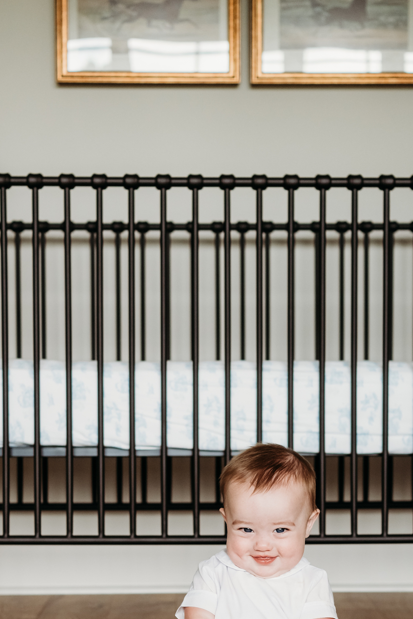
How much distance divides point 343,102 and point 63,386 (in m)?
1.11

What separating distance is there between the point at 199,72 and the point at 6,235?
24.5 inches

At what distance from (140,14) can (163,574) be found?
1380 millimetres

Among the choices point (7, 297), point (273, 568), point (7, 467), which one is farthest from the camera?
point (7, 297)

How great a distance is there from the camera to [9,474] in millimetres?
2170

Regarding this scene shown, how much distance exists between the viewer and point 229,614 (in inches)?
44.0

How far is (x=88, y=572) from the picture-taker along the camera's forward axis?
2.20 meters

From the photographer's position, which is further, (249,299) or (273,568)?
(249,299)

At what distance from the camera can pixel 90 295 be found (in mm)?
2280

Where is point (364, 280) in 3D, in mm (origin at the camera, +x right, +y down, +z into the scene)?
(391, -70, 2230)

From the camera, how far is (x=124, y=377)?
1.64 metres

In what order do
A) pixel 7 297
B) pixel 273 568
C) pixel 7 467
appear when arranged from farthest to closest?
pixel 7 297
pixel 7 467
pixel 273 568

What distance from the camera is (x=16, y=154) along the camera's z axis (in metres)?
2.31

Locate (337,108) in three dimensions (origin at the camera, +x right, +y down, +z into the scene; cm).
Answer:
(33, -50, 230)

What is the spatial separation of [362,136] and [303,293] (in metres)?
0.42

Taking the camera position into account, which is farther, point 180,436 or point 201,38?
point 201,38

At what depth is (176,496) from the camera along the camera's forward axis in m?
2.26

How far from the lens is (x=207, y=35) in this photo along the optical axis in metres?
2.29

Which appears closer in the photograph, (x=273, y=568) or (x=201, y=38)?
(x=273, y=568)

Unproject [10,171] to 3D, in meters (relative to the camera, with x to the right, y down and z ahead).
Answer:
(-0.49, -0.34, 2.31)

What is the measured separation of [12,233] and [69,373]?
828 mm

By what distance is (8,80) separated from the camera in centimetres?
231

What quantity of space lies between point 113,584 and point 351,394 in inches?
36.7
